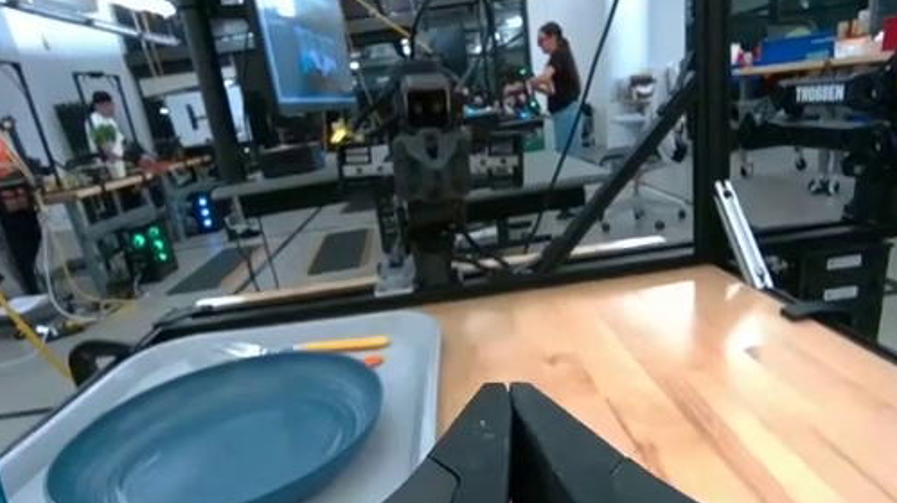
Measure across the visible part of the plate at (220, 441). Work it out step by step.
Actual size: about 23.5 cm
Opposite edges: (46, 483), (378, 413)
Size in pixels = sqrt((378 - 46)^2 + (483 - 413)^2) = 339 px
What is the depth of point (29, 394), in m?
2.973
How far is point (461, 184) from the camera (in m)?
0.556
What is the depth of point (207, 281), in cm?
460.5
